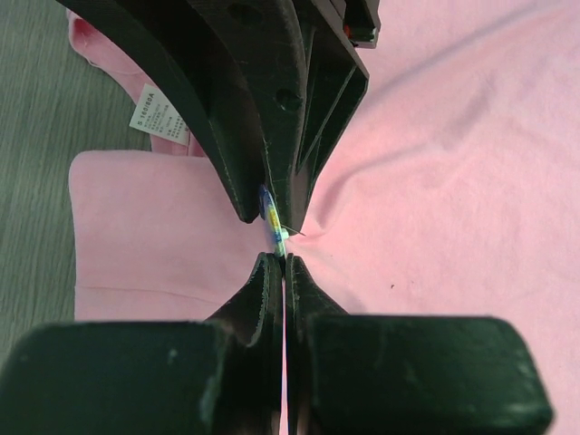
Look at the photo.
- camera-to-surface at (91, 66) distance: 24.0 cm.
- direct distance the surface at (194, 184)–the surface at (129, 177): 4.1 cm.
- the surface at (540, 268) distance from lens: 26.8 cm.
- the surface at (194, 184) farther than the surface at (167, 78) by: 11.2 cm.
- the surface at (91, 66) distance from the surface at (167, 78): 16.0 cm.
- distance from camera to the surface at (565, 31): 30.1 cm.
